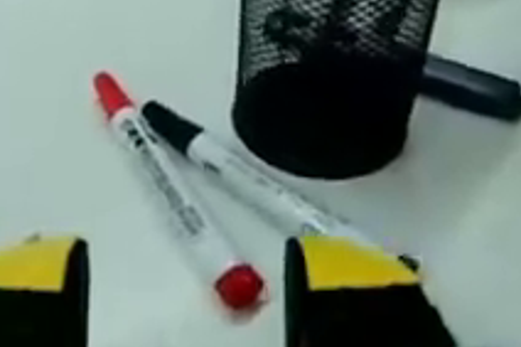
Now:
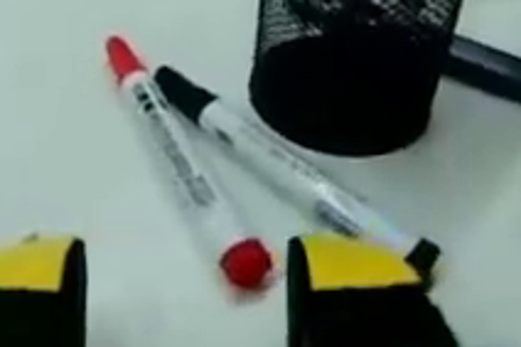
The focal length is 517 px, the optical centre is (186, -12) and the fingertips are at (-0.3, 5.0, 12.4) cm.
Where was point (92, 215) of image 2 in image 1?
[89, 228]
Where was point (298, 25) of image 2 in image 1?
[277, 53]
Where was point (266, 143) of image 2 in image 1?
[252, 172]
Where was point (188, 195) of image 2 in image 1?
[180, 225]
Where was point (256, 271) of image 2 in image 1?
[249, 293]
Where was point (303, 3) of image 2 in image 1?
[280, 31]
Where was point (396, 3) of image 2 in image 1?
[370, 32]
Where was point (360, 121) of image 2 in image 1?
[339, 145]
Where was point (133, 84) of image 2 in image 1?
[123, 120]
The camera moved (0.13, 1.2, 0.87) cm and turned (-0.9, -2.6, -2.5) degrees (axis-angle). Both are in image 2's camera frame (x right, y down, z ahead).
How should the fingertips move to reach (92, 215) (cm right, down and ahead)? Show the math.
In image 1: (89, 228)
Lens distortion: too large to triangulate
Depth ≈ 15.8 cm
Right of the camera ≈ -3.1 cm
Down from the camera ≈ 7.5 cm
Offset = (right, down, depth) - fingertips = (-3.1, 7.5, 15.8) - (-0.3, 5.0, 12.4) = (-2.8, 2.5, 3.4) cm
Between the fingers? no
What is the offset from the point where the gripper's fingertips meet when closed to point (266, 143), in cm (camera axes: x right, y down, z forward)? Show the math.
In image 1: (252, 172)
Lens distortion: too large to triangulate
Depth ≈ 17.3 cm
Right of the camera ≈ 2.8 cm
Down from the camera ≈ 5.4 cm
Offset = (right, down, depth) - fingertips = (2.8, 5.4, 17.3) - (-0.3, 5.0, 12.4) = (3.1, 0.4, 4.9) cm
Between the fingers? no
